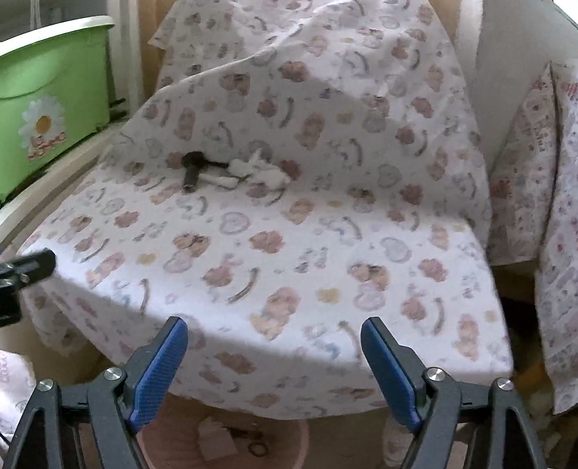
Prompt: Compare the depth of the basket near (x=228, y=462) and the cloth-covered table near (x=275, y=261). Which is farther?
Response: the basket

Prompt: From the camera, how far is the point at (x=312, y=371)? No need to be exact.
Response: about 7 inches

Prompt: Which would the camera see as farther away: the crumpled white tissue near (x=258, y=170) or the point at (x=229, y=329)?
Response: the crumpled white tissue near (x=258, y=170)

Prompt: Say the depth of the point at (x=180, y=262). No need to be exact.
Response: about 9 inches

